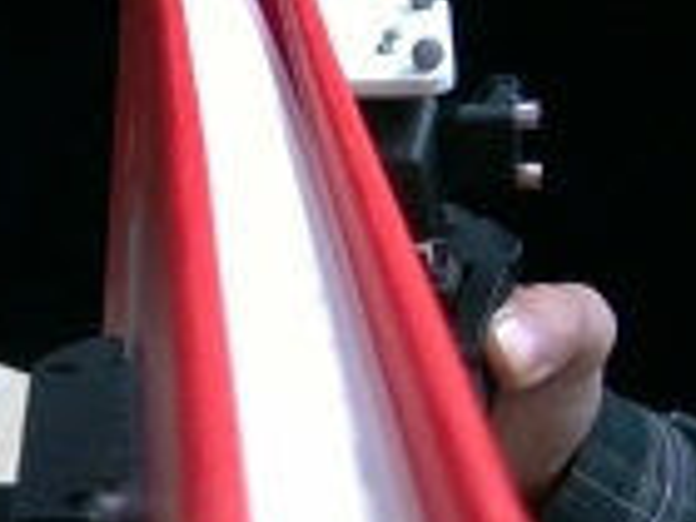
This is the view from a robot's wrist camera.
From the surface at x=549, y=385, how far is the surface at x=42, y=136 (millimetres)?
=> 1008
What's the camera's distance to the surface at x=544, y=236 (millimetres)?
=> 1208
Estimate the distance between the camera and the surface at x=365, y=106. [millimetres]
=> 252
